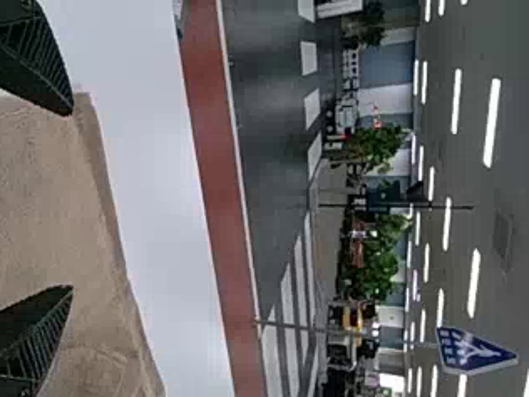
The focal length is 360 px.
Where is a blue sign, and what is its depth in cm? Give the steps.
Position in the image: (471, 355)
Edges: (439, 350), (509, 350)
Apparent span = 509 − 439 = 70 px
Physical span ≈ 56.1 cm
Depth = focal length × physical span / apparent span = 360 × 56.1 / 70 = 288.5 cm
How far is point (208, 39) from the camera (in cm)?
256.6
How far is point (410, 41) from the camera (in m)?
12.88
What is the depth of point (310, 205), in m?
6.58
